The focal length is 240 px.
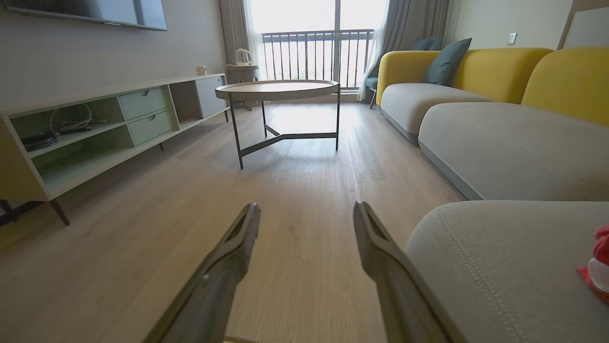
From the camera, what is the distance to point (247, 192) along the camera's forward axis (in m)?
1.21

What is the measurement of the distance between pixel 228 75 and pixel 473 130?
9.130ft

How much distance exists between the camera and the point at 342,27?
3186 mm

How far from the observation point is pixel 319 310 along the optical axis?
0.62 metres

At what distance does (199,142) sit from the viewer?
198.6 centimetres

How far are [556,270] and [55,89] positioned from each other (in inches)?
77.34

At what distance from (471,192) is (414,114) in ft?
2.66

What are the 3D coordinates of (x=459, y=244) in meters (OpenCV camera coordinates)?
(0.247, 0.117, 0.370)

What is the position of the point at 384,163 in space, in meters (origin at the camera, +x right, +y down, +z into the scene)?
(0.488, -0.041, 1.424)

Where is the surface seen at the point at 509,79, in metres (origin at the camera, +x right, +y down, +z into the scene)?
(1.261, -0.556, 1.396)

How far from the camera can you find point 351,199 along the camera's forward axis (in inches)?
43.42

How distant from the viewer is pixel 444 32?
2.82 metres

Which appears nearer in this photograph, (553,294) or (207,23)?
(553,294)

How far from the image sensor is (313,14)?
314.5 cm

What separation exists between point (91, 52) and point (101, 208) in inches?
39.00

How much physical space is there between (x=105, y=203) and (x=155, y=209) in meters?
0.33

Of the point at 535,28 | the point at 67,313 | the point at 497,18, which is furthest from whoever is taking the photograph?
the point at 497,18

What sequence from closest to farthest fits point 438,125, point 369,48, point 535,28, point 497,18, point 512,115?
1. point 512,115
2. point 438,125
3. point 535,28
4. point 497,18
5. point 369,48

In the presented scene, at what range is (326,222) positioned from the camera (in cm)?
95.5

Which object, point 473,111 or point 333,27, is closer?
point 473,111

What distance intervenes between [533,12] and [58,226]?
3087 mm

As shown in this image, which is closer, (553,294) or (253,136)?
(553,294)

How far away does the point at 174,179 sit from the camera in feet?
4.57
